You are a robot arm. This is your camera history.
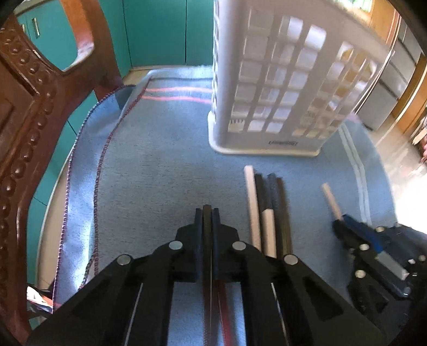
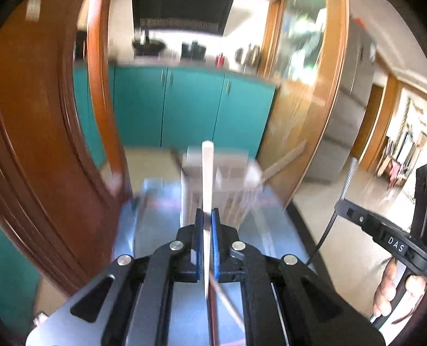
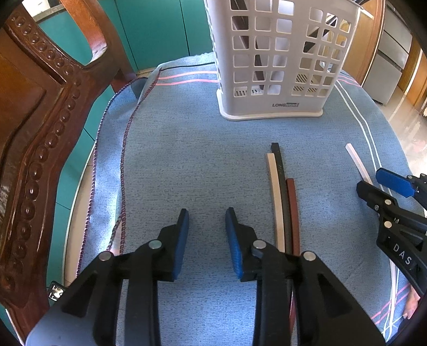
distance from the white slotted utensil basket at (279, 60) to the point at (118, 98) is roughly 0.199 m
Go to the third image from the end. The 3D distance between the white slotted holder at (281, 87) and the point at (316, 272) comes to 0.153 m.
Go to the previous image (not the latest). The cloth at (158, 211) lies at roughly 0.366 m from the camera.
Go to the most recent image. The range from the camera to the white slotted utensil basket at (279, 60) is 0.111 m.
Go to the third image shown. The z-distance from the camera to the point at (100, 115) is 0.702 m.
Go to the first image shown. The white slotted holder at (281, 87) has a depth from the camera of 0.096 m.
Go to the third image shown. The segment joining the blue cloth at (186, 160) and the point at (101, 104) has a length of 0.876 m.
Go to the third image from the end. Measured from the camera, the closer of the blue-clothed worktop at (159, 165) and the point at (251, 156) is the blue-clothed worktop at (159, 165).
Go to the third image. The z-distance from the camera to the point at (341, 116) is 0.164 m.
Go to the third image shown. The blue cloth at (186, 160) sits 0.147 m from the camera.
